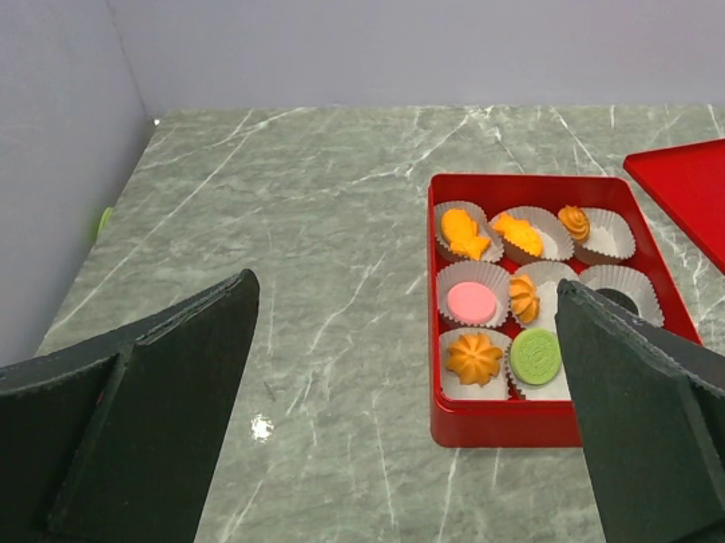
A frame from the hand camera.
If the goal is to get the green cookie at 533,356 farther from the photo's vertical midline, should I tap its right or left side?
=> left
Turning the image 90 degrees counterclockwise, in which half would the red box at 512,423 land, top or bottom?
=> top
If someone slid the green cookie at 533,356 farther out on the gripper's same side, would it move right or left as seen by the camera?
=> right
